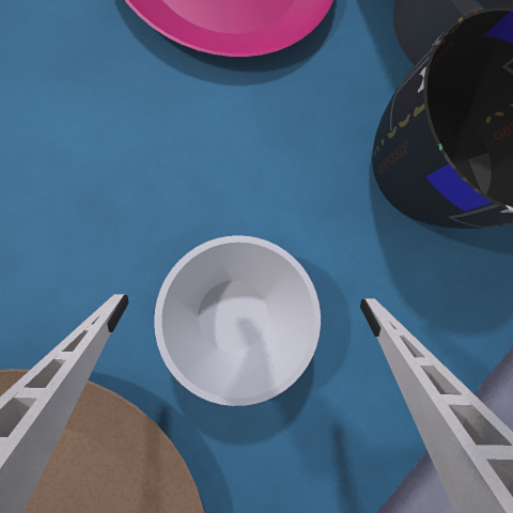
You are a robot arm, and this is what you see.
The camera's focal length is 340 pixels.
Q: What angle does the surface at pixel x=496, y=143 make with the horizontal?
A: 69°
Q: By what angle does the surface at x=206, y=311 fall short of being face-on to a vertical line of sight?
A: 0°
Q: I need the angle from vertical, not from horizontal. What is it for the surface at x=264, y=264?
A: 29°
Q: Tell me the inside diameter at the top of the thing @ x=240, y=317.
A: 0.082 metres
